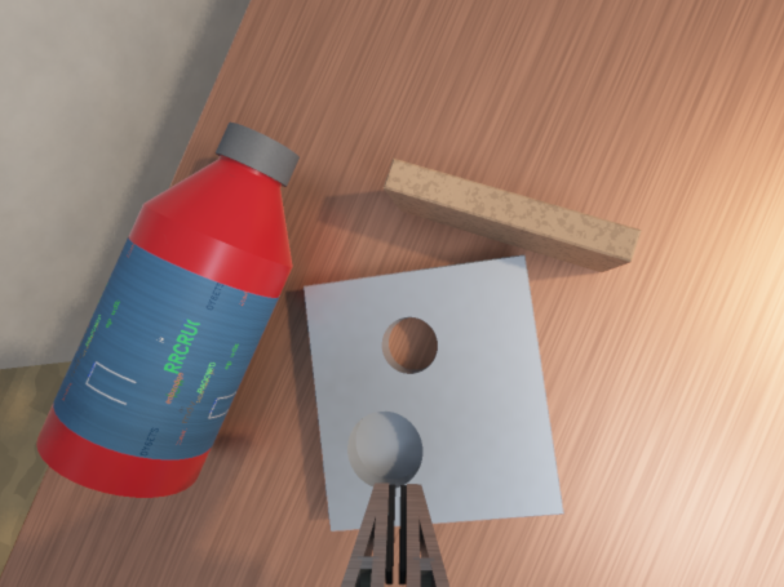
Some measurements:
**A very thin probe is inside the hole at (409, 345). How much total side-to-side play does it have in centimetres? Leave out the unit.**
2.3

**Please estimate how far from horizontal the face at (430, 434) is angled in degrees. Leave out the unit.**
0

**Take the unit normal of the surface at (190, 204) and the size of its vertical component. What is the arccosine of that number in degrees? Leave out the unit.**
33

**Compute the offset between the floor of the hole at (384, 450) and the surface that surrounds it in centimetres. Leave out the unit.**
1.4

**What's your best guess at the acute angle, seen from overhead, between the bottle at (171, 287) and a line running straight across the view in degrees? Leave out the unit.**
66

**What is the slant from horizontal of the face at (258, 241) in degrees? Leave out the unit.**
62

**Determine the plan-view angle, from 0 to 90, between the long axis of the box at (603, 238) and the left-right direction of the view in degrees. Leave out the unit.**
19

